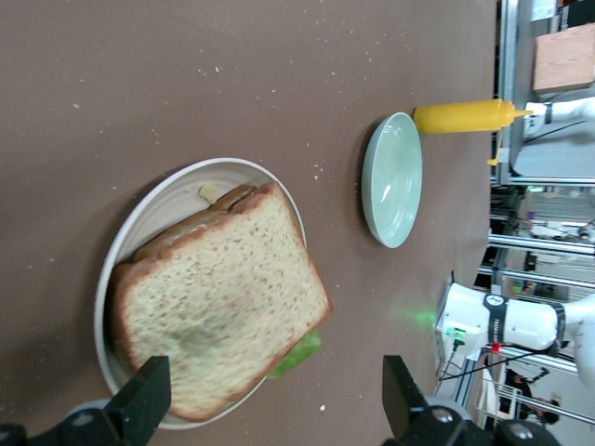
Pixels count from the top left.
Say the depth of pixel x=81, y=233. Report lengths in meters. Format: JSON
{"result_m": 0.208}
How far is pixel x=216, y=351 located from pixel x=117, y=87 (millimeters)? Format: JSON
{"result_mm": 173}
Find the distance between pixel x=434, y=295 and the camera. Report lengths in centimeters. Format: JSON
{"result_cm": 87.8}
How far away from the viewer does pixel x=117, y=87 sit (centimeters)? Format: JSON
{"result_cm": 21.6}
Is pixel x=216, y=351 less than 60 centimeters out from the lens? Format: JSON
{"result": true}
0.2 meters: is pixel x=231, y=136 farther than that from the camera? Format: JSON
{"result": true}
